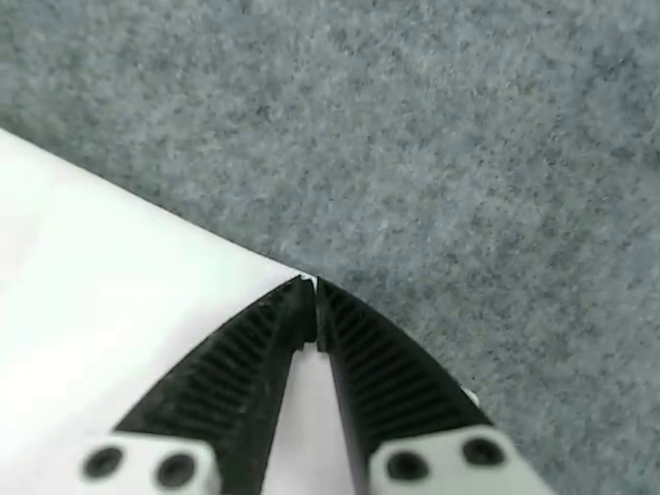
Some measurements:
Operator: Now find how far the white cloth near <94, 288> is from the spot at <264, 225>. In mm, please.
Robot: 45
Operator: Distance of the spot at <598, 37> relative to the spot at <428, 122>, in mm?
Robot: 58
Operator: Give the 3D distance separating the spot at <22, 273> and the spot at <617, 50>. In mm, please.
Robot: 173
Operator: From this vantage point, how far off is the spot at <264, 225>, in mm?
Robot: 124
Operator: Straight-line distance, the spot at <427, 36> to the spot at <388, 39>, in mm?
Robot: 11
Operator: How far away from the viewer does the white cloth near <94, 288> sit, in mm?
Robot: 118
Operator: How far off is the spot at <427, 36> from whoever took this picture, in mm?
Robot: 127
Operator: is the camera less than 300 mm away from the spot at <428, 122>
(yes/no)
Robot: Yes.
